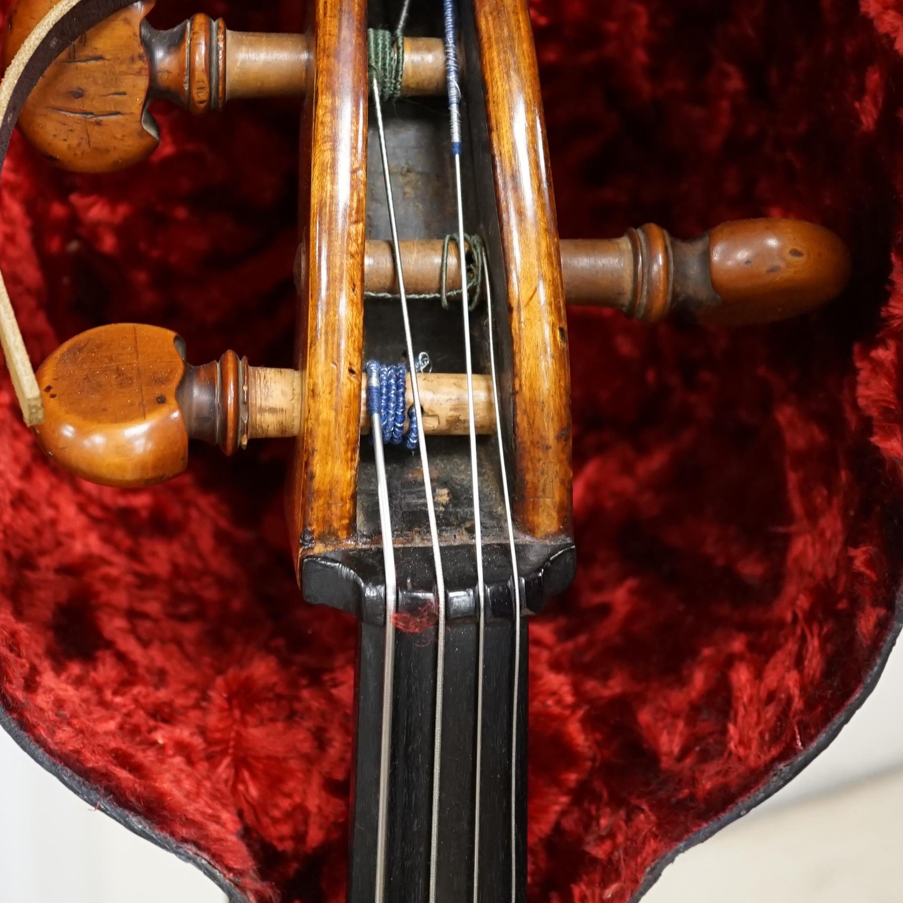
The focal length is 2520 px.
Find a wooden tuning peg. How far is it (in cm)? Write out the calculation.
Location: (660, 272)
Edges: (364, 272), (849, 272)
Span in pixels = 849 - 364 = 485 px
Physical span ~ 9.1 cm
Depth = focal length * physical span / span in pixels = 2520 * 9.1 / 485 = 47.3 cm
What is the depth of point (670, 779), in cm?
51.5
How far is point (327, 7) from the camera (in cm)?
45.2
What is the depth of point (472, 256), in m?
0.46
